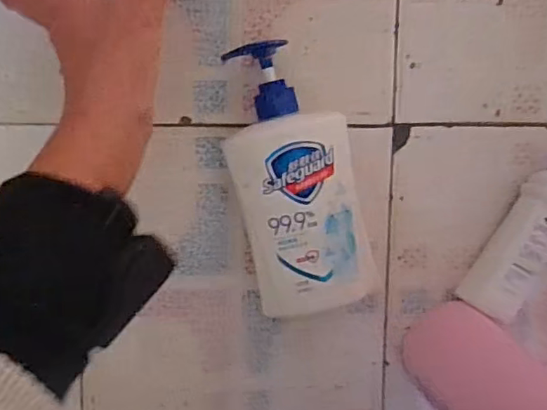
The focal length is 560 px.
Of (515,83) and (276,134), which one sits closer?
(276,134)

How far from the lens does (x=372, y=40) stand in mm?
436

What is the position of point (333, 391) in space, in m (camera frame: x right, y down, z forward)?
(0.049, 0.154, 0.465)

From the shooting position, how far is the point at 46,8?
0.29m

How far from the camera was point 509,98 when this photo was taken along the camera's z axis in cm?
44.9

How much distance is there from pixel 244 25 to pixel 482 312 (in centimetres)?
27.8

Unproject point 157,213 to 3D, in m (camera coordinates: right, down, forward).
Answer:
(-0.090, 0.007, 0.432)

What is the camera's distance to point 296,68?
43.4 centimetres

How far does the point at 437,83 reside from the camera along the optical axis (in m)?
0.45

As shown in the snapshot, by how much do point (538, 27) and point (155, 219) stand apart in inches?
13.00

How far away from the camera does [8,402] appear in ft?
0.73

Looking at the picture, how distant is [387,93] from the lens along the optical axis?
44.0 cm

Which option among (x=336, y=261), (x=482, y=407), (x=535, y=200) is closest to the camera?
(x=482, y=407)

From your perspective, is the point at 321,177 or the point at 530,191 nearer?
the point at 321,177

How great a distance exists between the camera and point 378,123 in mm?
444

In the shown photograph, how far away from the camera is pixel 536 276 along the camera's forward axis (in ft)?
1.45

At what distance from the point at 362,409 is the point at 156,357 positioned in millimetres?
176

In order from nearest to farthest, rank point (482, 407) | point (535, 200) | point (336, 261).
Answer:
point (482, 407) → point (336, 261) → point (535, 200)

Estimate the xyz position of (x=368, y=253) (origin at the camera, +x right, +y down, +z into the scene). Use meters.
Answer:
(0.070, 0.036, 0.416)

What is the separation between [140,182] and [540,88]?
0.32m

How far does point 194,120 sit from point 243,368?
0.662ft

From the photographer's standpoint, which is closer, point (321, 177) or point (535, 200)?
point (321, 177)

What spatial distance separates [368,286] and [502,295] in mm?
104
